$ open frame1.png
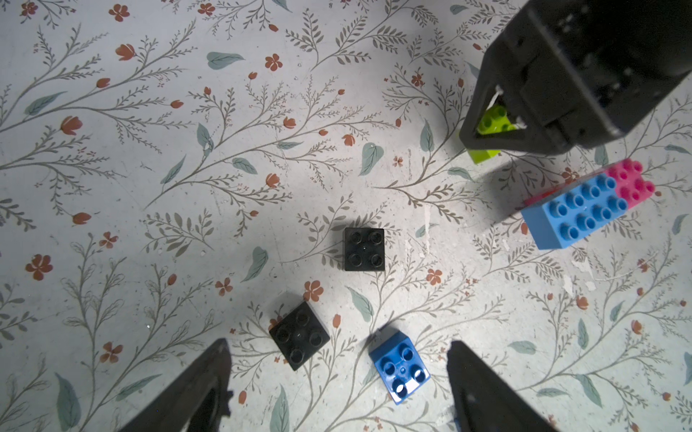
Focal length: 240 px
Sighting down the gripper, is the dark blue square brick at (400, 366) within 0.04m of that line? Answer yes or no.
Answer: No
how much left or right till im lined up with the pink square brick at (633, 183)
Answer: Right: 0.218m
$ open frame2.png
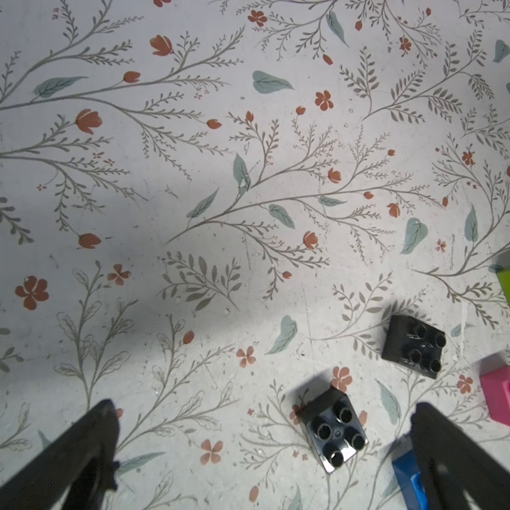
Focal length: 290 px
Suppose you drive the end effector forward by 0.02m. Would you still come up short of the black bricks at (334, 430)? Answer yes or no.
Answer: Yes
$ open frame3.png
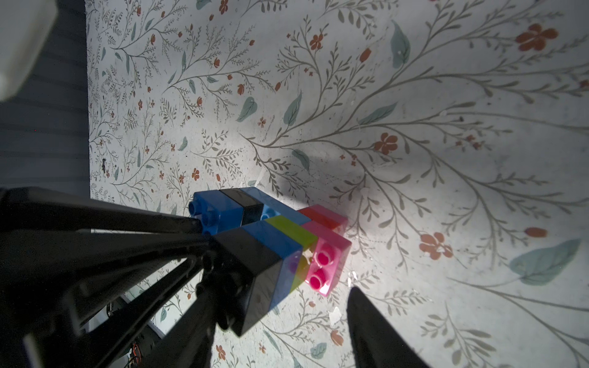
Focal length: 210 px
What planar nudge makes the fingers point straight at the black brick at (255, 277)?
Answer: Left: 0.013m / up: 0.018m
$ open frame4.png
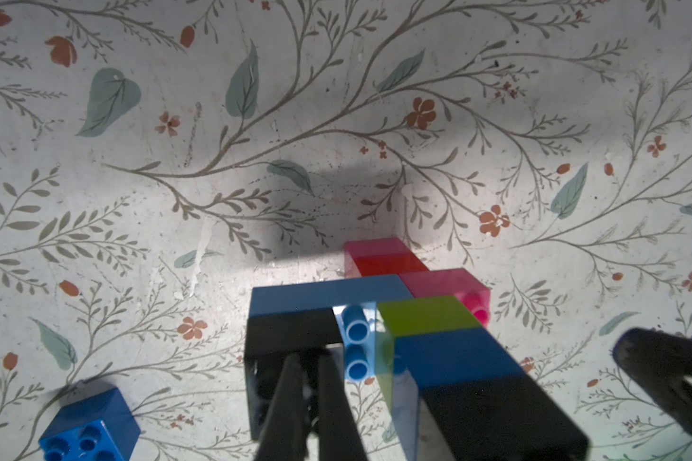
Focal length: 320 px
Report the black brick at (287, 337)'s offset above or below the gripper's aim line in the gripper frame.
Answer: Up: 0.006m
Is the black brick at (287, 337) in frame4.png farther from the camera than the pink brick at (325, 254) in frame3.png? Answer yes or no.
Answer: No
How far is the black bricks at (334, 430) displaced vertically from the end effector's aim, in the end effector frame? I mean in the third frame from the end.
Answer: Down: 0.078m
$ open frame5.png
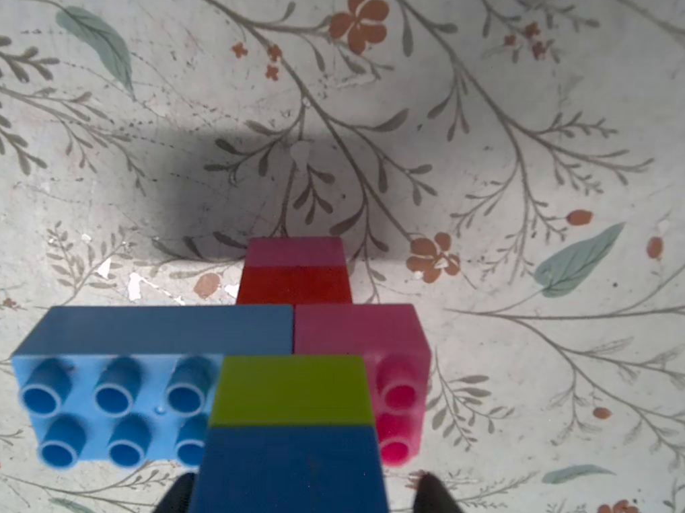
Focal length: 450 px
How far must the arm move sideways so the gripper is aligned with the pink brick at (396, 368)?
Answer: Right: 0.018m
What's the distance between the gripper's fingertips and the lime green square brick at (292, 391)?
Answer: 0.023m
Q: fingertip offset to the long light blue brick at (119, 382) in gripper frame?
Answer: Left: 0.044m / up: 0.017m / forward: 0.013m
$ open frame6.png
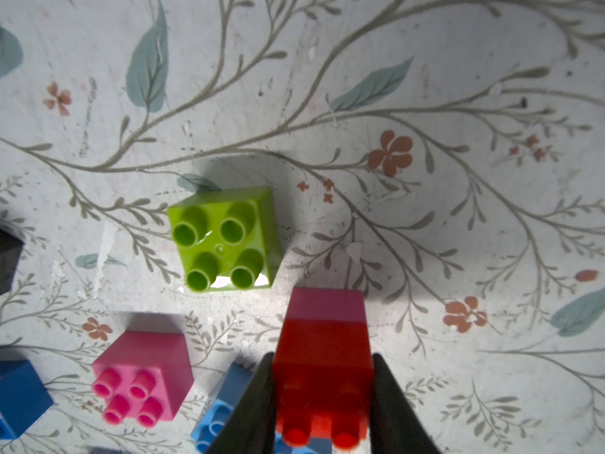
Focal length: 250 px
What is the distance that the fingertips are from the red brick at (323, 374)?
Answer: 0.018m
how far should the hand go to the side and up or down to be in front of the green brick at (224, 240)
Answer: Left: 0.034m / up: 0.046m
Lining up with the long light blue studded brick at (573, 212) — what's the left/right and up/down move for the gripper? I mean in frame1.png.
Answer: Right: 0.161m / up: 0.013m
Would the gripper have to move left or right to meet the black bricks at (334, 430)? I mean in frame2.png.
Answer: Right
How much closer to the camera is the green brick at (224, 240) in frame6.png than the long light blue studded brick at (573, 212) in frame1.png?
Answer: 0.088m
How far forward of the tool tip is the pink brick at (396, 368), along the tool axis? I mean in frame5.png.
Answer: 0.017m
